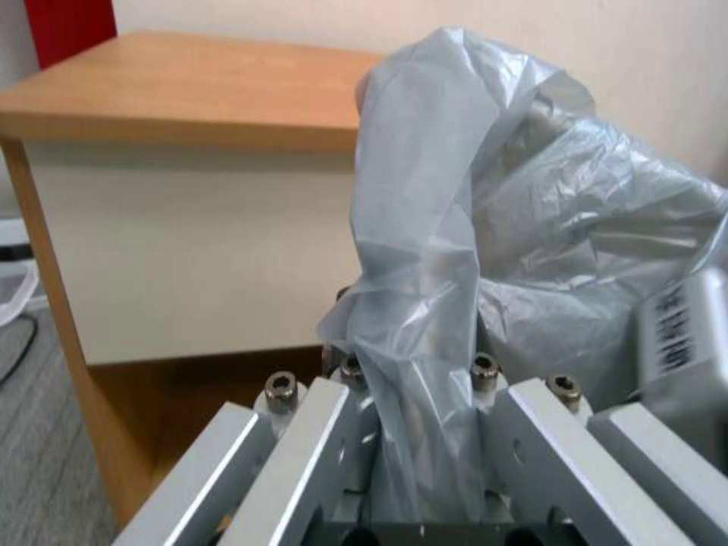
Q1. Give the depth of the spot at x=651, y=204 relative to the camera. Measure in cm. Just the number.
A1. 13.4

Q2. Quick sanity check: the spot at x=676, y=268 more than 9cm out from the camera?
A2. yes

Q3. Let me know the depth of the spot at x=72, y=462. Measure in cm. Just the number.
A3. 54.6

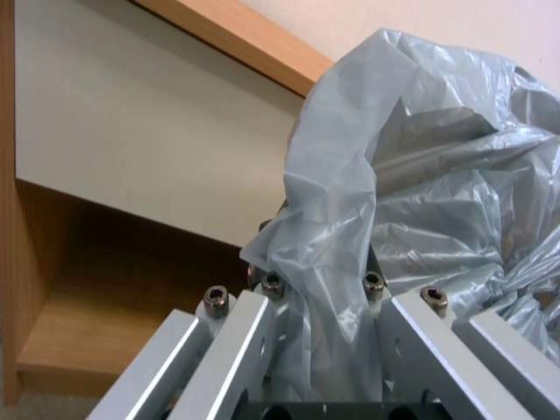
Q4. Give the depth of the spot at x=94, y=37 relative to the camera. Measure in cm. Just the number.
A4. 21.7

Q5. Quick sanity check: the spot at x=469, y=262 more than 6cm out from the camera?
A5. yes

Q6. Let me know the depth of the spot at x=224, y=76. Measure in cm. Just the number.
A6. 24.7

